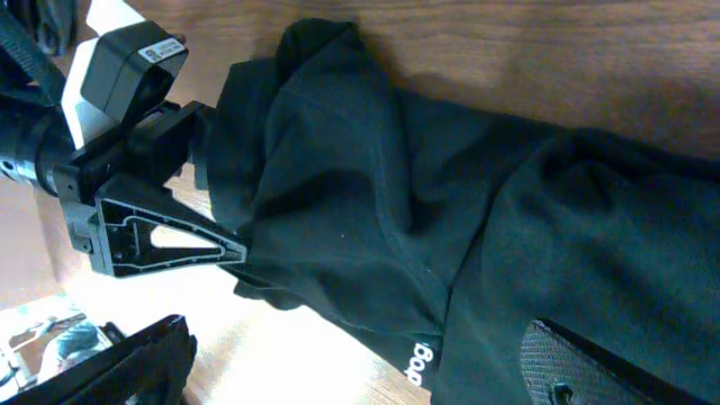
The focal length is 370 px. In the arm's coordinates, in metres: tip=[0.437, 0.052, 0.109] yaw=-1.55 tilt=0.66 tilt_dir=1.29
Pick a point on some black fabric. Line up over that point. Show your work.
Black fabric: pixel (451, 221)
Going straight down, the gripper lands at: (472, 243)
Offset right in the image ~ -0.010 m
Offset up in the image ~ 0.008 m
Image right, in the arm's axes = (cos(yaw), sin(yaw)) = (cos(-1.55), sin(-1.55)) = (0.021, -1.000)
Image up, in the arm's axes = (-sin(yaw), cos(yaw)) = (1.000, 0.021)
Move = offset right * image right + offset up * image up = -0.010 * (0.021, -1.000) + 0.008 * (1.000, 0.021) = (0.008, 0.010) m
Goal = tip + move = (0.437, 0.052) + (0.008, 0.010) = (0.445, 0.062) m
Distance to move = sqrt(0.008**2 + 0.010**2) = 0.013 m
Lined up before the move (within 0.02 m)? 0.013 < 0.02, so yes
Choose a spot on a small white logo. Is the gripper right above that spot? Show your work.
Small white logo: pixel (421, 359)
Going straight down, the gripper lands at: (472, 243)
Offset right in the image ~ -0.024 m
Offset up in the image ~ -0.075 m
Image right, in the arm's axes = (cos(yaw), sin(yaw)) = (cos(-1.55), sin(-1.55)) = (0.021, -1.000)
Image up, in the arm's axes = (-sin(yaw), cos(yaw)) = (1.000, 0.021)
Move = offset right * image right + offset up * image up = -0.024 * (0.021, -1.000) + (-0.075) * (1.000, 0.021) = (-0.076, 0.022) m
Goal = tip + move = (0.437, 0.052) + (-0.076, 0.022) = (0.361, 0.074) m
Distance to move = sqrt((-0.076)**2 + 0.022**2) = 0.079 m
Lined up (within 0.02 m)? 0.079 >= 0.02, so no
